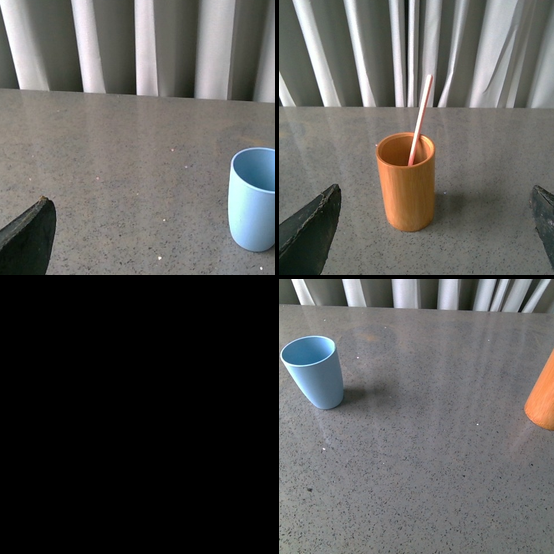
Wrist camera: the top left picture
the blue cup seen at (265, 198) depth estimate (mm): 324
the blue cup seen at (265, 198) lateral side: right
